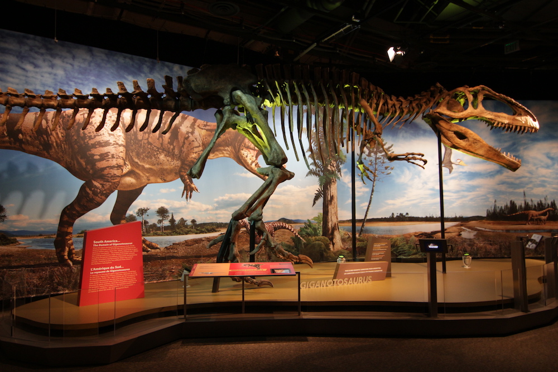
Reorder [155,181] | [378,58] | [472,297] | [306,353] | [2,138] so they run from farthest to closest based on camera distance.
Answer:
1. [378,58]
2. [155,181]
3. [2,138]
4. [472,297]
5. [306,353]

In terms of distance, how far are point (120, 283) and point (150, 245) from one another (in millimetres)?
2362

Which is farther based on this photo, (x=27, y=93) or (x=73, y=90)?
(x=73, y=90)

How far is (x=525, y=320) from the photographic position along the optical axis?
403 centimetres

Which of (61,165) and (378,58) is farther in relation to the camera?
(378,58)

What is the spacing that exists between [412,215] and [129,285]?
7.35 m

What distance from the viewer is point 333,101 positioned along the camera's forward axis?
18.6 feet

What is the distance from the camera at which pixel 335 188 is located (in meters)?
8.77

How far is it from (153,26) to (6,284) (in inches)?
181

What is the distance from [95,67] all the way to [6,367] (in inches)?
178

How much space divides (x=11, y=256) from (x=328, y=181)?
20.4ft

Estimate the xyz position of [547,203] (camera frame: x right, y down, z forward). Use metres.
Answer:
(6.82, 0.44, 9.30)

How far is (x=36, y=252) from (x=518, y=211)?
34.3ft

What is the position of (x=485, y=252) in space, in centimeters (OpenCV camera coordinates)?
(536, 174, 952)

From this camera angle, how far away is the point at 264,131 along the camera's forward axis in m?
4.73

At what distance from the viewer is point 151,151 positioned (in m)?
6.52

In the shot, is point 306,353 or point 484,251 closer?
point 306,353

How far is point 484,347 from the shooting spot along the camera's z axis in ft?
11.6

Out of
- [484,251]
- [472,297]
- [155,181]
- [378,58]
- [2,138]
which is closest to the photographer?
[472,297]

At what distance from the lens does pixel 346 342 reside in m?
3.68

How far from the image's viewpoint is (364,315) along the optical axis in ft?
13.0

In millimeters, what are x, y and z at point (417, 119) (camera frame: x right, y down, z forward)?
(3674, -1767, 9734)

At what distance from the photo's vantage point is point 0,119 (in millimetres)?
5219
